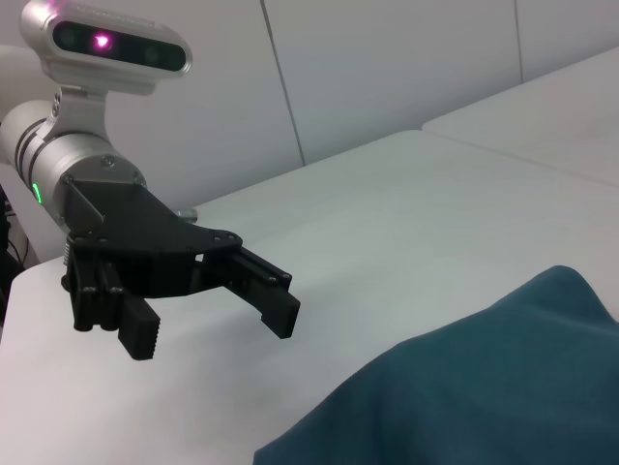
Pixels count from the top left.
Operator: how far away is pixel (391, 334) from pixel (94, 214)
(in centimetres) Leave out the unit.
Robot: 23.3
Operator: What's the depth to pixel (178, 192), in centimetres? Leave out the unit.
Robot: 84.2
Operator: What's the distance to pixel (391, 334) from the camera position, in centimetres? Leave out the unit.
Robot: 44.7
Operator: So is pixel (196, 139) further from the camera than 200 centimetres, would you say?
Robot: no
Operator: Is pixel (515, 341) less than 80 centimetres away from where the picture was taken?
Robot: yes
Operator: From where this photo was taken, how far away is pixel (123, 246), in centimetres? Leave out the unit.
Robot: 29.5
